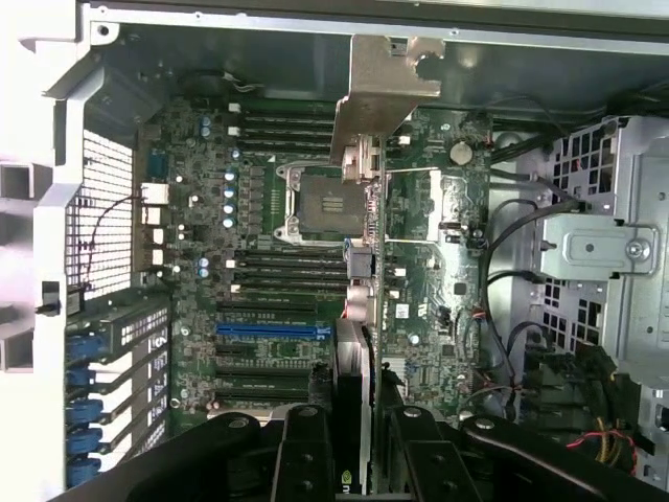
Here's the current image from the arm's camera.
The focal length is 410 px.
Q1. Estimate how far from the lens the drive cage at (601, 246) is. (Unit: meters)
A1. About 0.299 meters

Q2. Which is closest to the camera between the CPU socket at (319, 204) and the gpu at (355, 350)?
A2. The gpu

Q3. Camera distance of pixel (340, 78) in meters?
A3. About 0.312 meters

